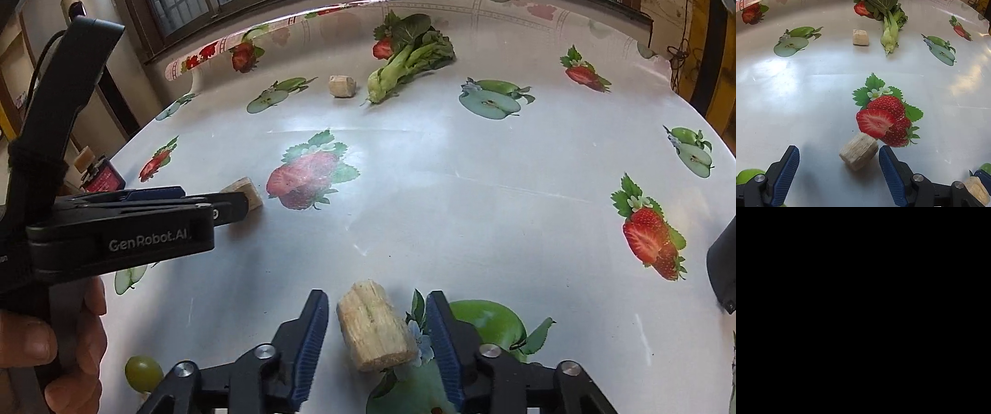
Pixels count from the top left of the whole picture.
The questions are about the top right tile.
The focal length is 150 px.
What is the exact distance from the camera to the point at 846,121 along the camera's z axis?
15.0 cm

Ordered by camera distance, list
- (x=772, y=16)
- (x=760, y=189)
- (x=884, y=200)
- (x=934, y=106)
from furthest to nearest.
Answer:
1. (x=772, y=16)
2. (x=934, y=106)
3. (x=884, y=200)
4. (x=760, y=189)

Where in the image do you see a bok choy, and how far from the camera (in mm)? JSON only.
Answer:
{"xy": [889, 20], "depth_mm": 231}

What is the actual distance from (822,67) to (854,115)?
0.272 feet

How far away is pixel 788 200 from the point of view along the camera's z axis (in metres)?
0.100

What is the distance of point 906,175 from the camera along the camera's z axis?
0.266 ft

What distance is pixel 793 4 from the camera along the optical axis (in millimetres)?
250

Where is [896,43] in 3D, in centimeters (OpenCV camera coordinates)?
(5.8, -10.0, 23.3)

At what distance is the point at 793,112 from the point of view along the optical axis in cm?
15.0

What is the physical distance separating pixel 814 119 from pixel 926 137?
0.392 feet

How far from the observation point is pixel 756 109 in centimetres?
14.5

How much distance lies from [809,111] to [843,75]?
63mm

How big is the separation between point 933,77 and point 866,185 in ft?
0.552

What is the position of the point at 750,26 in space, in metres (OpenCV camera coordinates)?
(-0.250, -0.185, 0.239)

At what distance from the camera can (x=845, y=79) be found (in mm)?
181

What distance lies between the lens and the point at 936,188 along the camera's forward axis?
0.073 m

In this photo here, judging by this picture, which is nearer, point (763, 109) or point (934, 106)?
point (763, 109)

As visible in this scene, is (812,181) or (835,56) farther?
(835,56)
